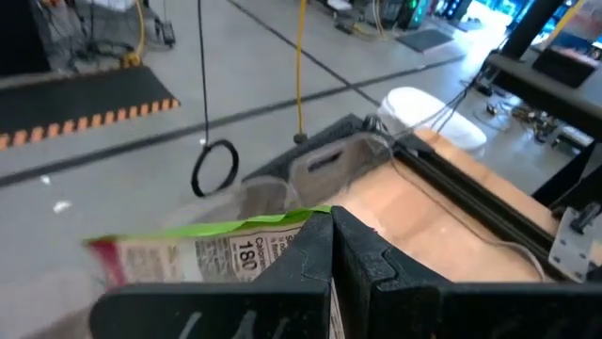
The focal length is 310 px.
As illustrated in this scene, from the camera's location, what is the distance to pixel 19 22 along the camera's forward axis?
5.070ft

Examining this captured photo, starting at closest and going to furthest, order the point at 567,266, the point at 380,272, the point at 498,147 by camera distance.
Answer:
the point at 380,272 → the point at 567,266 → the point at 498,147

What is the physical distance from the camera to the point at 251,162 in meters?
1.67

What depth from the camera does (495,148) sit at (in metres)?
2.53

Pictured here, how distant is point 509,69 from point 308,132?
135.2cm

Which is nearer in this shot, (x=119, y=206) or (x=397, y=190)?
(x=397, y=190)

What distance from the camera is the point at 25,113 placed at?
1.50m

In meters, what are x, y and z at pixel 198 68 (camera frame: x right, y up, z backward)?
(-0.774, 0.767, -2.243)

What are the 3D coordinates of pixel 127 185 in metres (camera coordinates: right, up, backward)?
(-0.790, -0.063, -1.358)

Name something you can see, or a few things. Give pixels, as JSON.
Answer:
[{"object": "packet", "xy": [218, 256]}]

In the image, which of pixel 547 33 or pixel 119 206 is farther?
pixel 119 206

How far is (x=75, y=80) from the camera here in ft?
5.83

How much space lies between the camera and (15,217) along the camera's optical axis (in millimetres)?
1137

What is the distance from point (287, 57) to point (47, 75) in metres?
1.75

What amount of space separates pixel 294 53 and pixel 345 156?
8.880ft

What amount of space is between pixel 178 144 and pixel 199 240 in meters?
1.64

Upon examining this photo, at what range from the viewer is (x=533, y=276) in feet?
1.49

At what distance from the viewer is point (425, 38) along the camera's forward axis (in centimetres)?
417.5
